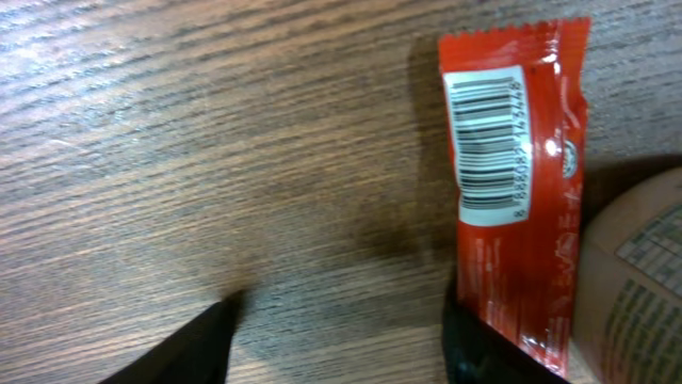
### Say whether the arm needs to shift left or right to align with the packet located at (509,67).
right

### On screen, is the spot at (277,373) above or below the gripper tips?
below

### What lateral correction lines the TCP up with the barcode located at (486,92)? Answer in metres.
right 0.029

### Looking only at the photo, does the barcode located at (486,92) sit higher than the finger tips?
yes

